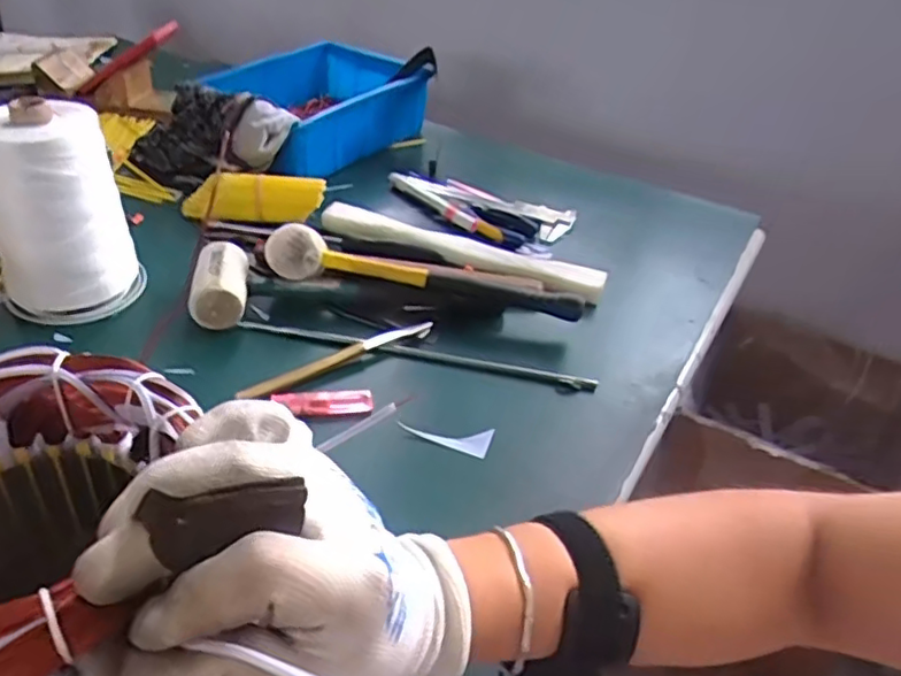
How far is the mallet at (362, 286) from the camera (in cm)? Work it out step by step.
Opposite edges: (187, 298), (583, 301)
Physical size ≈ 33.9 cm
Size in the image = √((583 - 187)² + (301 - 298)²) = 396 px
Focal length ≈ 700 px
Distance from the camera = focal length · physical size / size in the image = 700 · 33.9 / 396 = 59.9 cm
